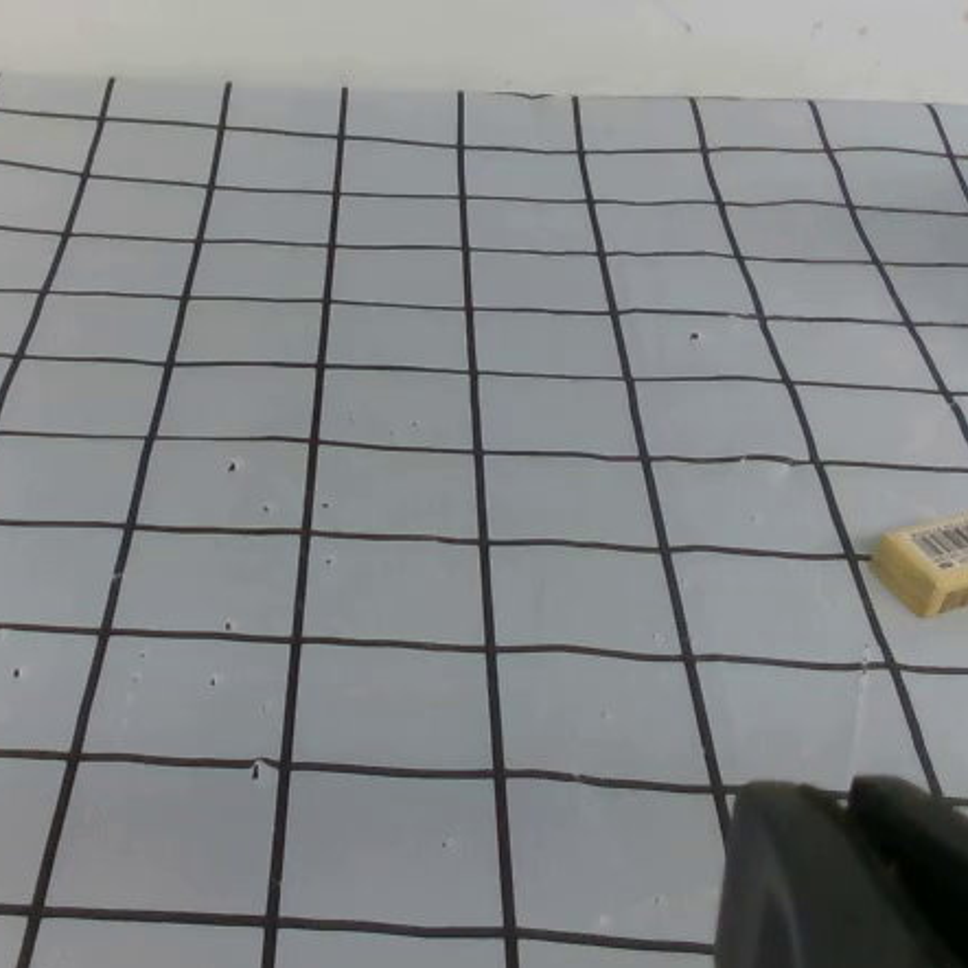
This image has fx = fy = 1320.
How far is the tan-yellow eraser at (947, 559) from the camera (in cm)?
35.2
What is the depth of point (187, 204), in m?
0.517
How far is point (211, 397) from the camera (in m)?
0.422
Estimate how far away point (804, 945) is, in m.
0.083
